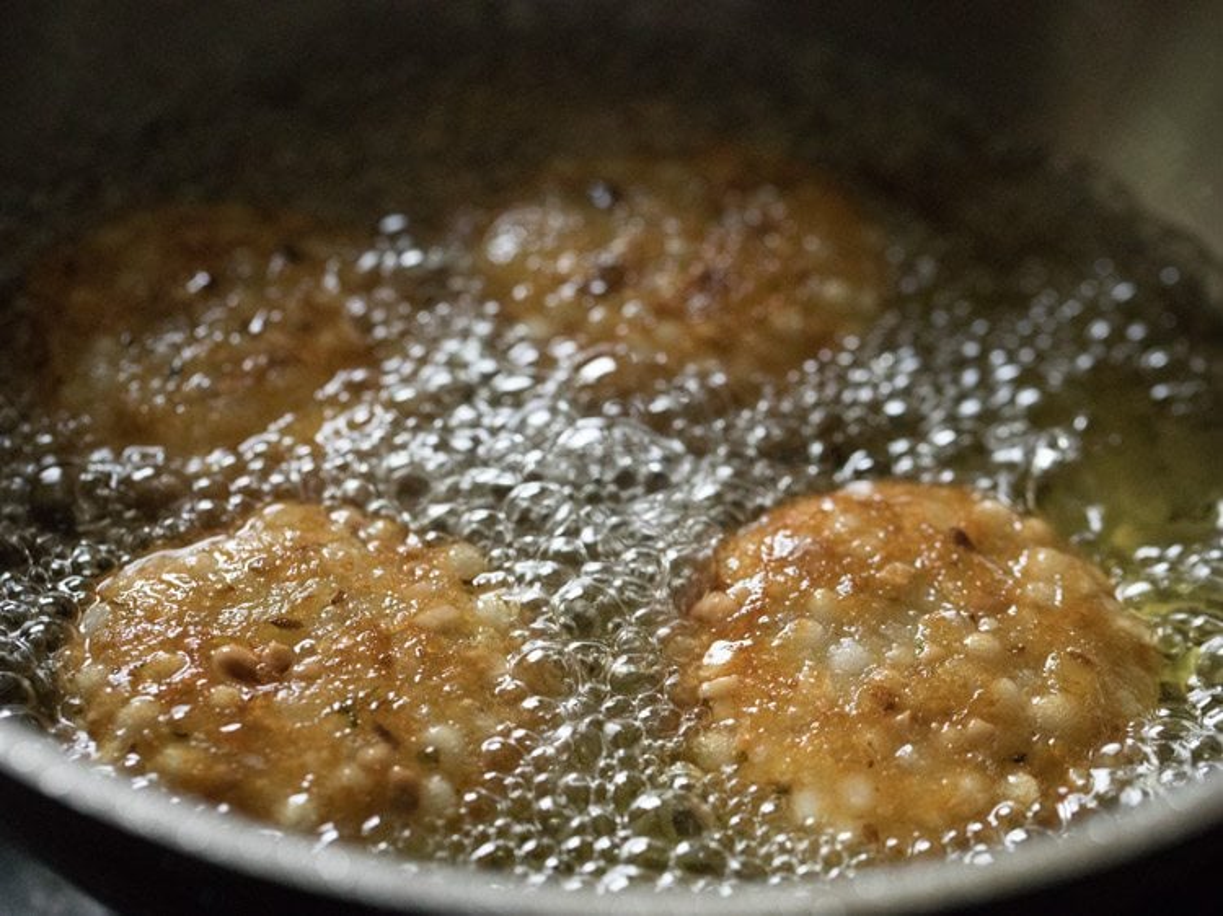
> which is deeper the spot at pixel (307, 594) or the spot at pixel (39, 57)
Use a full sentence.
Of the spot at pixel (307, 594) and the spot at pixel (39, 57), the one farther from the camera is the spot at pixel (39, 57).
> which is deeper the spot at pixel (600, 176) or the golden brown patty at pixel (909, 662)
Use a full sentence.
Of the spot at pixel (600, 176) and the golden brown patty at pixel (909, 662), the one farther from the camera is the spot at pixel (600, 176).
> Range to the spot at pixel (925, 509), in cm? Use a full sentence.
From where the picture was taken, the spot at pixel (925, 509) is about 30.8 centimeters away.
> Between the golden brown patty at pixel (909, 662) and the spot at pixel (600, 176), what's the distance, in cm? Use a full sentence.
As the crow flies, the golden brown patty at pixel (909, 662) to the spot at pixel (600, 176) is 11.9 centimeters.
